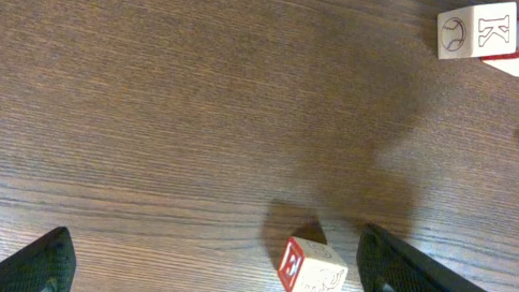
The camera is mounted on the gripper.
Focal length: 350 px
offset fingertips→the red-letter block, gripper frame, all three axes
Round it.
6 cm right, 10 cm down, 8 cm forward.
